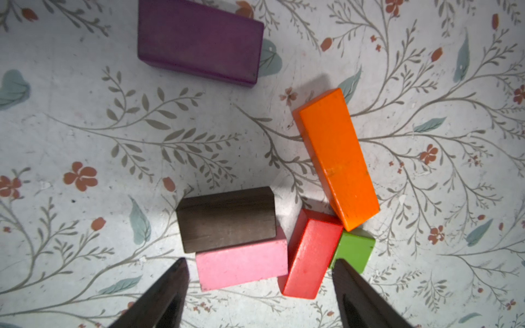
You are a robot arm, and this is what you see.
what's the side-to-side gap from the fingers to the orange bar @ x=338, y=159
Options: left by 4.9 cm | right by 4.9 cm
right by 4.9 cm
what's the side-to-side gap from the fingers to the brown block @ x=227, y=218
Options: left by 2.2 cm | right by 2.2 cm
left by 2.2 cm
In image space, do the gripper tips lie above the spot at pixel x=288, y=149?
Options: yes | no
no
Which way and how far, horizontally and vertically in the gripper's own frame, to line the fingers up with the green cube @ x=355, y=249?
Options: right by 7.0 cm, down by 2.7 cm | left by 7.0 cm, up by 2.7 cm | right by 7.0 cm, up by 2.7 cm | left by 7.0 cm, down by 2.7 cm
right by 7.0 cm, down by 2.7 cm
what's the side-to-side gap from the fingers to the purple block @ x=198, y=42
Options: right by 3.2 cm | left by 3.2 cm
left by 3.2 cm
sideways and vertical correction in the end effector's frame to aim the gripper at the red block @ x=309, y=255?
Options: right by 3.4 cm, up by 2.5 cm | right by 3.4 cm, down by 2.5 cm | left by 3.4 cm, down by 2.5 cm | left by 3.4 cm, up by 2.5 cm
right by 3.4 cm, down by 2.5 cm
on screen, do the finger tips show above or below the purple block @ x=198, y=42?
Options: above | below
below
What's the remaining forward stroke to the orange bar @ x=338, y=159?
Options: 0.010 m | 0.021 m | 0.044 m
0.044 m
